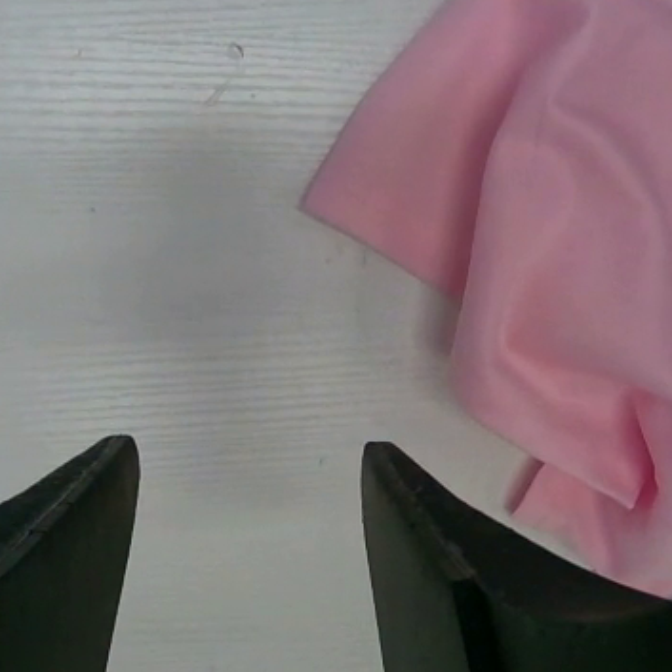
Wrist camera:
The pink cloth at (x=629, y=145), relative to the gripper: left side or right side? Right
With 2in more along my pointing direction, would I still be short of the pink cloth at (x=629, y=145)? Yes
